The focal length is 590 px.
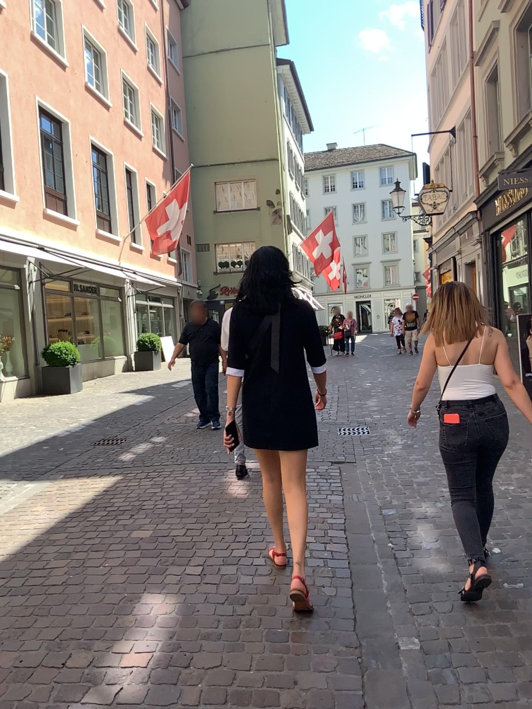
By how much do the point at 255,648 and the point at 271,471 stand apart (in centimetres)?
93

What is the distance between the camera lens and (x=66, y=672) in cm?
227

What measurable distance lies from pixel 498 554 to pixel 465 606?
60 centimetres

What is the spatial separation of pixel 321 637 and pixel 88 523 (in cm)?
204

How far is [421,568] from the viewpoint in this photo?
3131 mm

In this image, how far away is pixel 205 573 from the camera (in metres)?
3.13

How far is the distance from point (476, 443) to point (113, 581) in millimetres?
1974

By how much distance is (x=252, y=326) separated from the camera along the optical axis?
2.89 metres

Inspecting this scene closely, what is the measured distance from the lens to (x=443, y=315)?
9.73ft

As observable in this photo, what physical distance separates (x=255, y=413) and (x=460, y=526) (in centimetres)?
118

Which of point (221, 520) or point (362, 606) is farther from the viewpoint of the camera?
point (221, 520)

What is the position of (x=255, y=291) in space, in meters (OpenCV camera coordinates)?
(-0.06, -0.30, 2.84)

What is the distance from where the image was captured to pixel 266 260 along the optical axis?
2842 millimetres

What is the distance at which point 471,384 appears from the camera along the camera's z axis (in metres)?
2.91

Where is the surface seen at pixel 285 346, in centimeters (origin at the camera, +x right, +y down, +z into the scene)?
(9, -3, 289)

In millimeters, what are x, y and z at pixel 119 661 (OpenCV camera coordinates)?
(-582, 1219, 2326)

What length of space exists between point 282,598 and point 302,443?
75 cm

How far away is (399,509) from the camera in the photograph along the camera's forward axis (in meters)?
4.03

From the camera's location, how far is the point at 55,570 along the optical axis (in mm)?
3232
